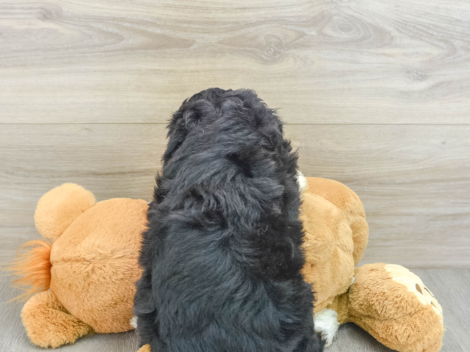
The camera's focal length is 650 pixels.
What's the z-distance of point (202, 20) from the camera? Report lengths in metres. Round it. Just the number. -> 0.73
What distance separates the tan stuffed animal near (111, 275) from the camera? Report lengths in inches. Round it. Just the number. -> 26
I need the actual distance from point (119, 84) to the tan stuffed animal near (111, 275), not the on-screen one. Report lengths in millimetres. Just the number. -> 238
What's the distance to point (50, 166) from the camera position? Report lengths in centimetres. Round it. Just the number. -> 80
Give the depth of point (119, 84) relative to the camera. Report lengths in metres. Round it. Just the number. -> 0.76
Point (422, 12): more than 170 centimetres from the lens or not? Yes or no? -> No
